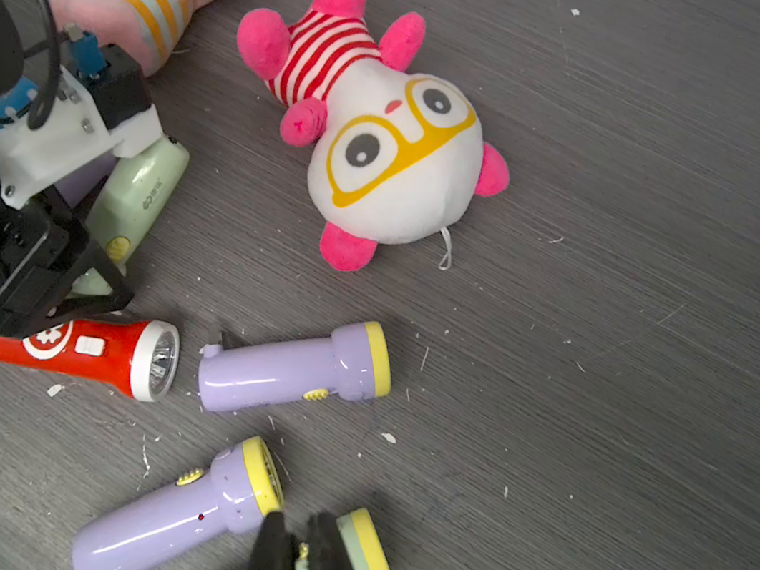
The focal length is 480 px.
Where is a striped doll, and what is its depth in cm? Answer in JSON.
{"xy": [404, 159], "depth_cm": 29.0}
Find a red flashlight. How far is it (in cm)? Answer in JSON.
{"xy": [128, 356], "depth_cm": 29.2}
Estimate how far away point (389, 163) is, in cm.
29.2
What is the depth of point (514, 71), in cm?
40.8
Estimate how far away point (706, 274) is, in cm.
35.5
